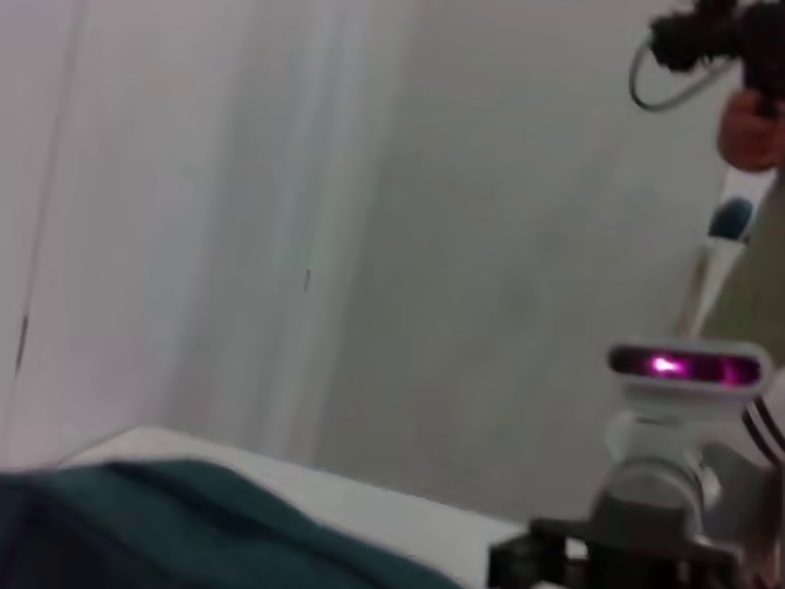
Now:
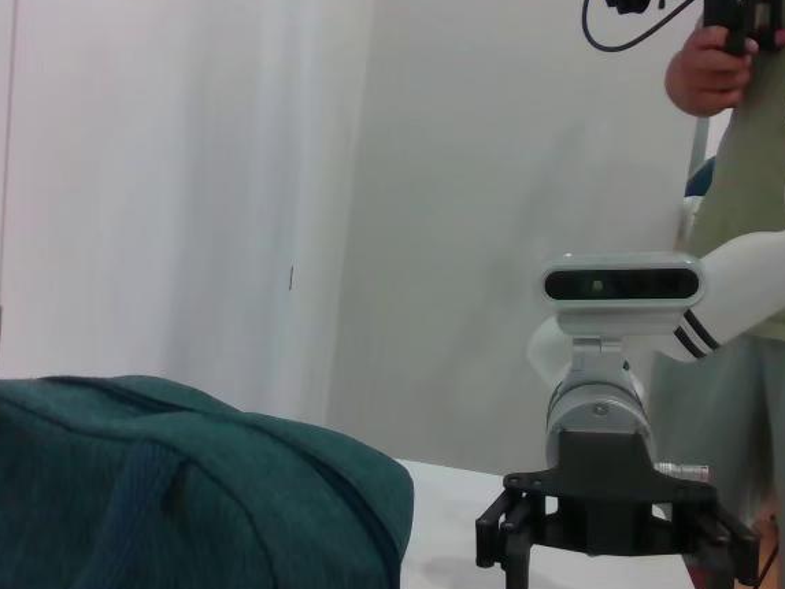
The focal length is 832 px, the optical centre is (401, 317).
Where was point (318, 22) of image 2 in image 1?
[359, 26]
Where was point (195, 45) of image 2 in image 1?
[242, 49]
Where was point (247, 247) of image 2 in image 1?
[268, 253]
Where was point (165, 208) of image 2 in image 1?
[195, 215]
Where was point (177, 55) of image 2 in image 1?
[224, 59]
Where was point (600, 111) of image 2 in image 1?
[631, 141]
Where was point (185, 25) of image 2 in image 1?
[235, 28]
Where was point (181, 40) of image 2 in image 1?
[229, 43]
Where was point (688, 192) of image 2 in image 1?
[712, 231]
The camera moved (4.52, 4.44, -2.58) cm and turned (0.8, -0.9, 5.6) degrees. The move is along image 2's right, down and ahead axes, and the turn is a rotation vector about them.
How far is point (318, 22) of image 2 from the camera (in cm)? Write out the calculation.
Same point in image 1: (359, 26)
Lens distortion: small
Corrected for the turn = (359, 26) rotated by (-0.8, 0.9, -5.6) degrees = (345, 44)
Shift in x = 345 - 318 = 27 px
Pixels from centre = 345 - 401 = -56 px
Depth = (focal length * move right - pixels from centre * move ahead) / shift = (832 * 4.52 - (-56) * (-2.58)) / 27 = (3760.64 - 144.48) / 27 = 3616.16 / 27 = 133.9 cm
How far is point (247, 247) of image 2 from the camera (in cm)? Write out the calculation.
Same point in image 1: (268, 253)
Lens distortion: small
Corrected for the turn = (268, 253) rotated by (-0.8, 0.9, -5.6) degrees = (276, 277)
Shift in y = 277 - 247 = 30 px
Pixels from centre = 277 - 317 = -40 px
Depth = (focal length * move down - pixels from centre * move ahead) / shift = (832 * 4.44 - (-40) * (-2.58)) / 30 = (3694.08 - 103.2) / 30 = 3590.88 / 30 = 119.7 cm
